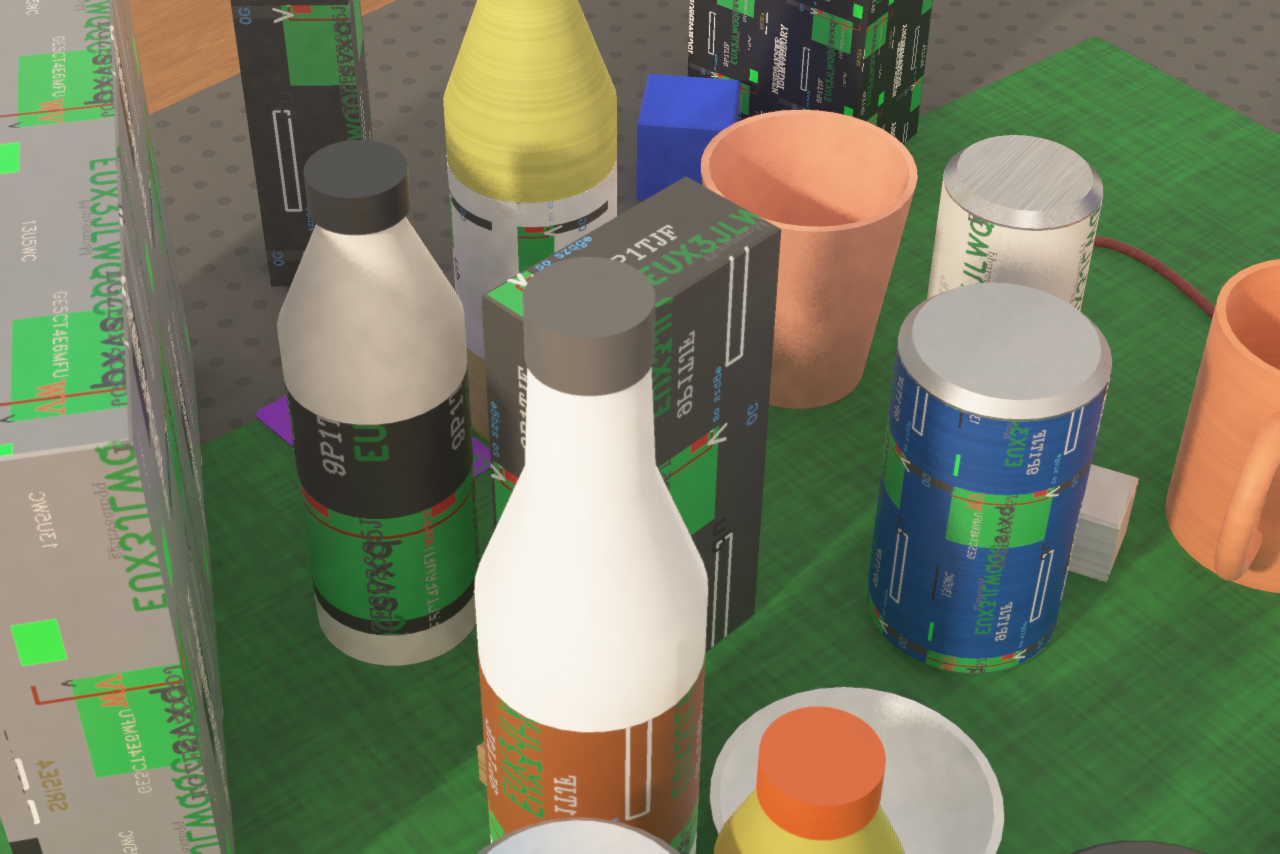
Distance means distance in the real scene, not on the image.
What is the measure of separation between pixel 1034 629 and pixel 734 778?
119mm

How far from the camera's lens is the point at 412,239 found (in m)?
0.585

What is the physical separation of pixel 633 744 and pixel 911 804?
0.149m

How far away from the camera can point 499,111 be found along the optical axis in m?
0.657

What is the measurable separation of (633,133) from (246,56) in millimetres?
222

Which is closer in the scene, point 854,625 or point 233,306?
point 854,625

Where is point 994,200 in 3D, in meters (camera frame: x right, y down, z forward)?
(0.116, -0.074, 0.645)

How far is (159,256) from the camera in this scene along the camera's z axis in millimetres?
655

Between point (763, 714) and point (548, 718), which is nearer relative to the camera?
point (548, 718)

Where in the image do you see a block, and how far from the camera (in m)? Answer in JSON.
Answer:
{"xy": [680, 127], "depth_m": 0.848}

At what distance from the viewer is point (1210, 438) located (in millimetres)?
682

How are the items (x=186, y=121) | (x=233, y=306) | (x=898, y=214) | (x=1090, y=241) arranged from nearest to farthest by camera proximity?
(x=1090, y=241) < (x=898, y=214) < (x=233, y=306) < (x=186, y=121)

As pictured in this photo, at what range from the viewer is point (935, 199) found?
87.9 cm

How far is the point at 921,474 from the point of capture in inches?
24.33

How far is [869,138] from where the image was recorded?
75.3 centimetres

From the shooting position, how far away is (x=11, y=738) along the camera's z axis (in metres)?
0.499

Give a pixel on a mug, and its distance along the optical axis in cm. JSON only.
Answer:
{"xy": [1234, 438], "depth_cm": 67.0}

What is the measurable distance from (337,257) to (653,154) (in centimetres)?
30.7

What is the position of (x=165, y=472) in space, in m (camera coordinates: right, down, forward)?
(-0.129, 0.012, 0.538)
